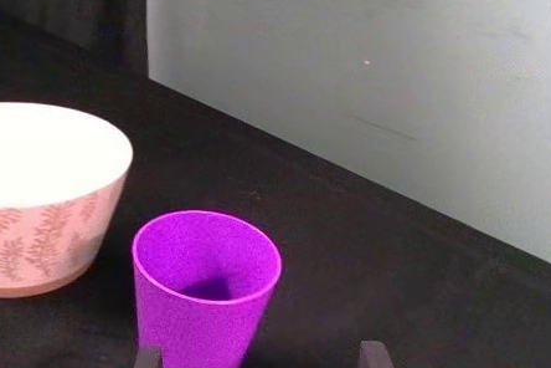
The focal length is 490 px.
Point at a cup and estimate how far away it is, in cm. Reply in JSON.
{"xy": [205, 305], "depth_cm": 18.9}
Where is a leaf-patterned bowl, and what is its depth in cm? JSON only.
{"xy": [6, 193], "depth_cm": 33.7}
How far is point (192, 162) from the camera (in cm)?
46.4
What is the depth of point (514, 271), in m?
0.378
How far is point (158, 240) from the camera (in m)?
0.236
